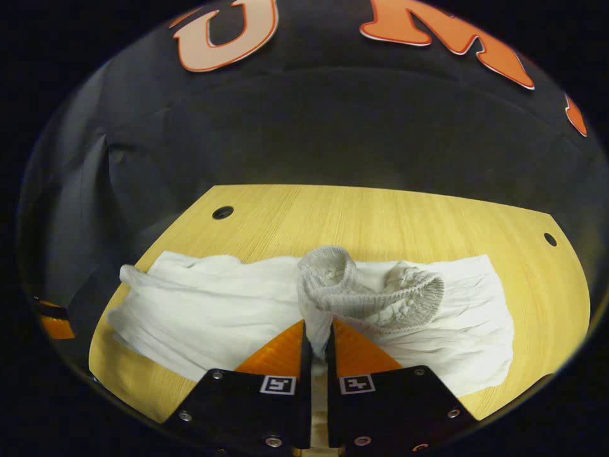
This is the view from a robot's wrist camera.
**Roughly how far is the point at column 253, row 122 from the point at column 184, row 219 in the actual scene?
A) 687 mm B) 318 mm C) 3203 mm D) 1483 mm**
B

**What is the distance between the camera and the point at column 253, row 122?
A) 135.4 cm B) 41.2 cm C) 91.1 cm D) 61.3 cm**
B

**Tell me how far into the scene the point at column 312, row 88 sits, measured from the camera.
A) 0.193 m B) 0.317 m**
B

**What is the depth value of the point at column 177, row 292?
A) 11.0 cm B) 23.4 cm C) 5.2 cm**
B

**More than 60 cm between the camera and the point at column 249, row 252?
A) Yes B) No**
B

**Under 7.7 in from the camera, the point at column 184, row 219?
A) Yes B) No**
B

